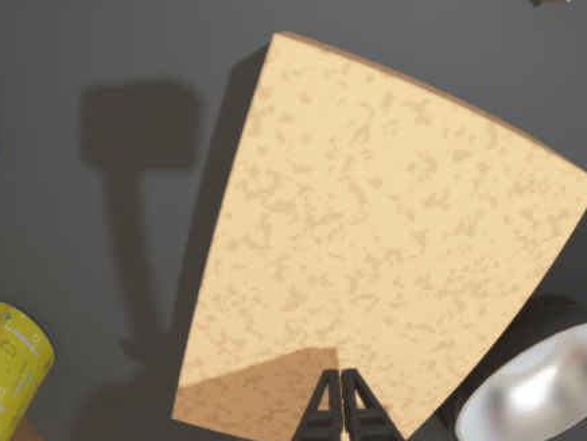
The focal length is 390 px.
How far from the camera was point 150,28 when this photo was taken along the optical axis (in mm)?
157

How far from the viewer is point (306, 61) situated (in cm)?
9.9

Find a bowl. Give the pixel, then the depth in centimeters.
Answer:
(541, 378), 24.7 centimeters

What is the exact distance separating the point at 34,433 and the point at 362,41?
2626 millimetres

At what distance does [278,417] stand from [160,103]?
160 millimetres

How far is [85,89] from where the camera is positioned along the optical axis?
171mm

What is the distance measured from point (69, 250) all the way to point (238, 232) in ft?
0.50

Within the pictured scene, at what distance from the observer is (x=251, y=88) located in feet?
0.56

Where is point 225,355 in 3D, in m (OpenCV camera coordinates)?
(-0.028, 0.055, 0.152)

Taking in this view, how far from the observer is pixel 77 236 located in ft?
0.69

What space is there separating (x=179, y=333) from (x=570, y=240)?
0.26 m

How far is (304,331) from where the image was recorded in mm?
144

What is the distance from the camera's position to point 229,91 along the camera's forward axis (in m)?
0.17

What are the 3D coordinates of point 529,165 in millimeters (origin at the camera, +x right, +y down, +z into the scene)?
(76, -17, 109)

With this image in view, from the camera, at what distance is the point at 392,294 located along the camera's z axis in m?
0.13

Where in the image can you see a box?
(365, 244)
